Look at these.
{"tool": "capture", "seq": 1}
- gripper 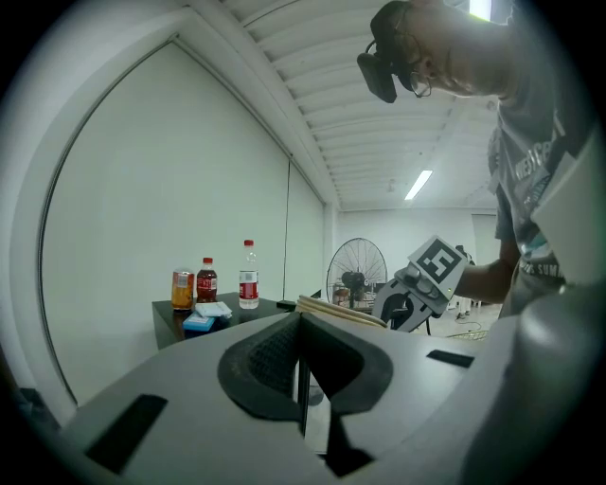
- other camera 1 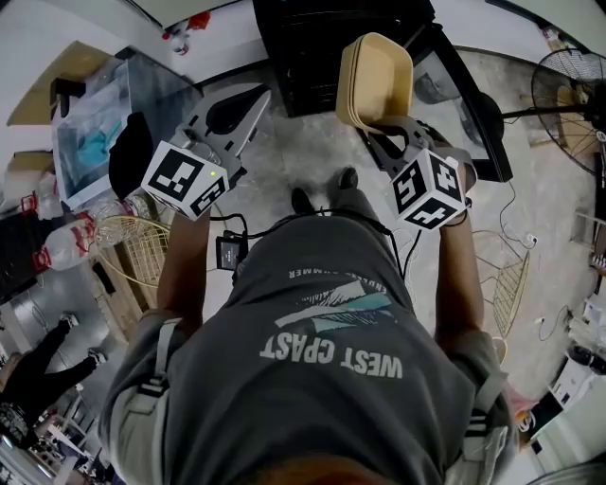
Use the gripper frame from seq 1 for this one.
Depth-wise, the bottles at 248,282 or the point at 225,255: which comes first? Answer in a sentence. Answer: The bottles at 248,282 are nearer the lens.
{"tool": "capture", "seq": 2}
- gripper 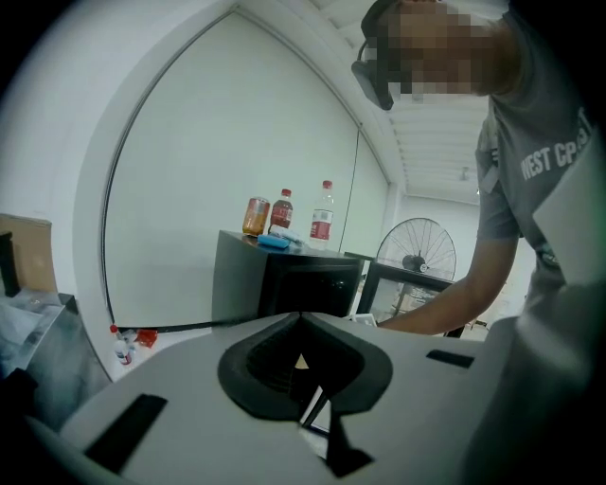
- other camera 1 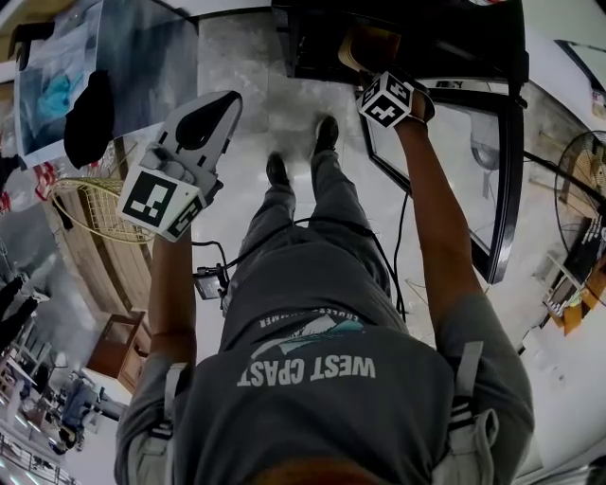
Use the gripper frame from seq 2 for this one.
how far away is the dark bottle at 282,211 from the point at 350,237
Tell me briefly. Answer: Best guess: 4.4 feet.
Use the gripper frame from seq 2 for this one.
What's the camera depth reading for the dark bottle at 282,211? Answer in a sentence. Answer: The dark bottle at 282,211 sits about 1.3 feet away.
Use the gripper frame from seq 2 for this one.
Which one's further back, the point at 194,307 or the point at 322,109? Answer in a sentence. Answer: The point at 322,109 is the more distant one.
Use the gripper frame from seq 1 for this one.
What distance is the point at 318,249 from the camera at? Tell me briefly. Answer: Depth: 8.6 feet.
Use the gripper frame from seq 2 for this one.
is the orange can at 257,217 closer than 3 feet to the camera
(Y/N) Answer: Y.
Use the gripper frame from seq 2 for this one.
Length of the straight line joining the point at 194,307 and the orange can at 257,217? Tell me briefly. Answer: Just about 2.1 feet.
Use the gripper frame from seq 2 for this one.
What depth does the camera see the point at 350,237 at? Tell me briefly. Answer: Estimated at 5.2 feet.
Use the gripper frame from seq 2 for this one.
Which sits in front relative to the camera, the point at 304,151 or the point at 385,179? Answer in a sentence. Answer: The point at 304,151 is closer.
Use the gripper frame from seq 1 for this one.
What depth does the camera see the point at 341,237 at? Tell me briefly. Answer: Estimated at 12.0 feet.
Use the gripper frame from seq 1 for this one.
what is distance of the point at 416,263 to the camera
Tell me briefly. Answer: Around 0.6 feet.
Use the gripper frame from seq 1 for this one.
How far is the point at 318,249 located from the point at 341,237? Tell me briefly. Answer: Just about 4.2 feet.
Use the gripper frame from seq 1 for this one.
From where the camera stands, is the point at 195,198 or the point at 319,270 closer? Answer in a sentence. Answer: It's the point at 195,198.
